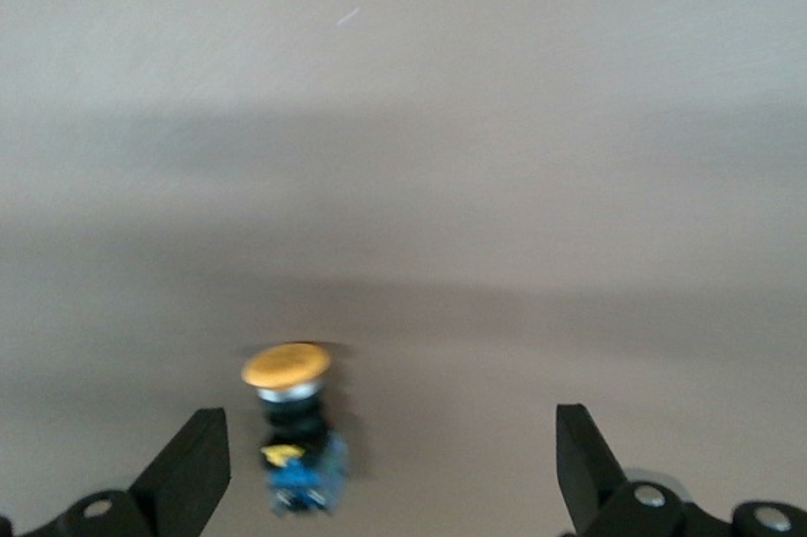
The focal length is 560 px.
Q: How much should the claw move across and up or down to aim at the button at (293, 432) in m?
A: 0.053 m left; 0.057 m down.
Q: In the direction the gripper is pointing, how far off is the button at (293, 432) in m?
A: 0.096 m.
